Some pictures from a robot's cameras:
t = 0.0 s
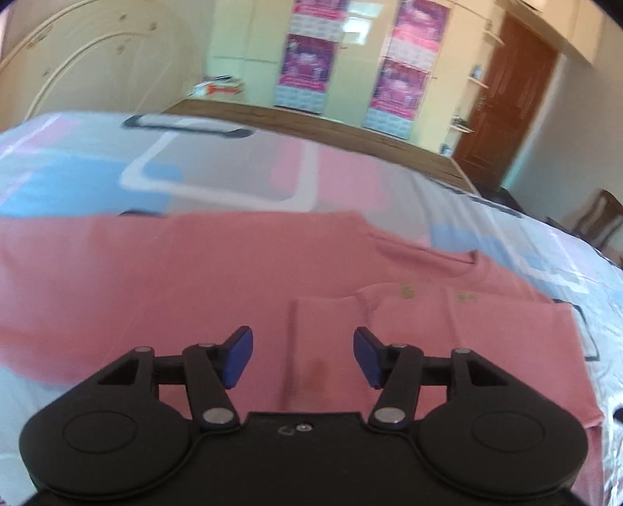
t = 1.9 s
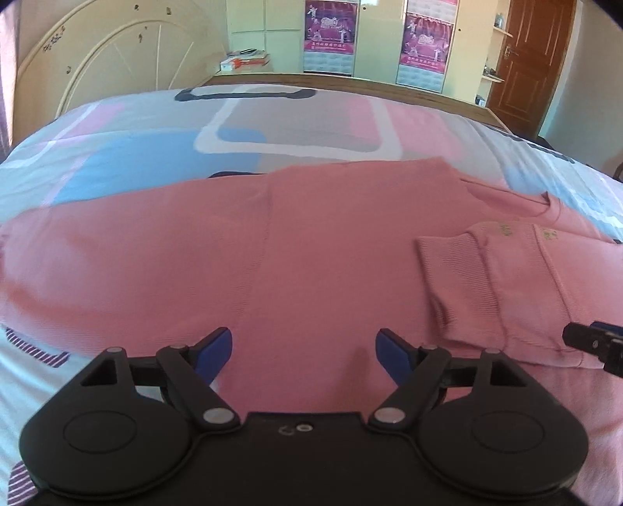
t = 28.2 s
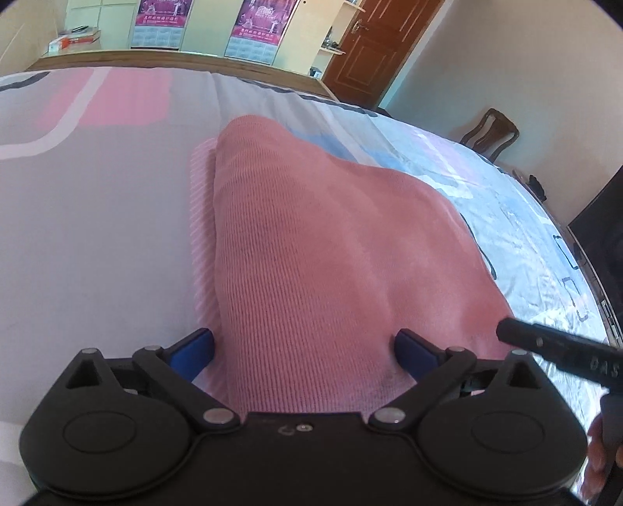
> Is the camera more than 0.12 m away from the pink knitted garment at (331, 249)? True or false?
true
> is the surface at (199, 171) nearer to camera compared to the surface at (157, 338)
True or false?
false
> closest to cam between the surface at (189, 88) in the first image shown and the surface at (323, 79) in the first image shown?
surface at (189, 88) in the first image shown
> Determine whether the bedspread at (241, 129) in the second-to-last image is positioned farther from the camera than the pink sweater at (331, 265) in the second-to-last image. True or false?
true
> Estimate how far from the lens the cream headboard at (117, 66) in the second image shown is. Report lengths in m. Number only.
0.76
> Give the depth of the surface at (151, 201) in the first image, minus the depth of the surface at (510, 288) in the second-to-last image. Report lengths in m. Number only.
0.09
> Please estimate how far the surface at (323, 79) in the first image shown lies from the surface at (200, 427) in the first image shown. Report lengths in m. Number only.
2.38
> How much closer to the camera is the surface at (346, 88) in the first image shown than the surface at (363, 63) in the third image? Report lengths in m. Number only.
0.55
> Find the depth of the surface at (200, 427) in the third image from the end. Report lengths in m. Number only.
0.05
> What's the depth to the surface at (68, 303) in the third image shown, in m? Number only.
0.12
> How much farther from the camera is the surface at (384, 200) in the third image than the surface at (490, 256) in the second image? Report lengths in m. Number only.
0.05
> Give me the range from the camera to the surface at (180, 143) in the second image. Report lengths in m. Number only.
0.31
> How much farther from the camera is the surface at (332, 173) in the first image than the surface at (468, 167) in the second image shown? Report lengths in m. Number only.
0.09
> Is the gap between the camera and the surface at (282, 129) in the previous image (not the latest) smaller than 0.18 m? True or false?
false
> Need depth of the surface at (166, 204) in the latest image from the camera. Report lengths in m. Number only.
0.18
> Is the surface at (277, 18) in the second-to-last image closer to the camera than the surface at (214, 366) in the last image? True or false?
false
